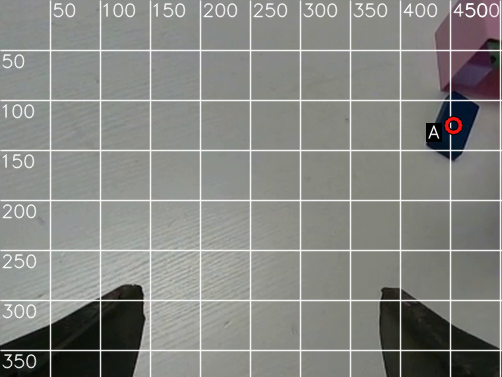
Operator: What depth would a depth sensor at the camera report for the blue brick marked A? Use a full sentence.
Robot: The camera is separated from the blue brick marked A by 44.9 cm.
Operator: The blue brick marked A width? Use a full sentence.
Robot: In reality, the blue brick marked A is 3.2 cm wide.
